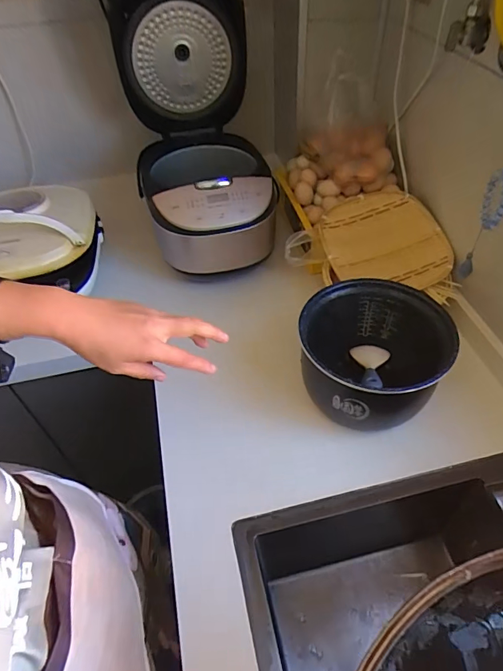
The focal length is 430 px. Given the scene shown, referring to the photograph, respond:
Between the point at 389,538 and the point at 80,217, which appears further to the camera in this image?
the point at 80,217

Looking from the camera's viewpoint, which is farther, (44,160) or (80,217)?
(44,160)

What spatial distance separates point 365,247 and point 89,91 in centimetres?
76.9

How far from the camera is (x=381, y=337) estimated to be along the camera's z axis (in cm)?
78.4

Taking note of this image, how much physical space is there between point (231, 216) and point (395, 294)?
33.0 cm

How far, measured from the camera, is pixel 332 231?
2.846ft

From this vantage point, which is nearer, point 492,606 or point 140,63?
point 492,606

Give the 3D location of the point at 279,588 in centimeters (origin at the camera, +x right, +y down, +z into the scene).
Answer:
(4.8, 43.0, 71.7)

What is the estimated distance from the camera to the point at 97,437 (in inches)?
42.57

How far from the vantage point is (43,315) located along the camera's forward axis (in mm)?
405

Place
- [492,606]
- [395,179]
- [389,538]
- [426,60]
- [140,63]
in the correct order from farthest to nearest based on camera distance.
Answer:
[395,179], [140,63], [426,60], [389,538], [492,606]

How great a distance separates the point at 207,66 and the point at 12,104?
51.5cm

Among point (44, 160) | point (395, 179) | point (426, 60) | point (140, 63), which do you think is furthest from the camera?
point (44, 160)

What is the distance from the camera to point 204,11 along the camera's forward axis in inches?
33.27

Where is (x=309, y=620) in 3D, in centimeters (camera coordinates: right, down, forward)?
(9.4, 46.1, 68.0)

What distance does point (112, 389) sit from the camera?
1.058 meters

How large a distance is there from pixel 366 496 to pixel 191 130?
85.2 centimetres

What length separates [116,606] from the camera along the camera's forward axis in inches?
18.17

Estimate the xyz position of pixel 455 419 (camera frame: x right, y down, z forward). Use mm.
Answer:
(382, 157, 793)

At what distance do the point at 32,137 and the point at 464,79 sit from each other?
995 mm

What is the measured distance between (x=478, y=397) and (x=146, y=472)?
817 millimetres

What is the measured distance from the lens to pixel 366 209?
0.884 metres

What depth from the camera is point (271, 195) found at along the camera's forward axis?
31.82 inches
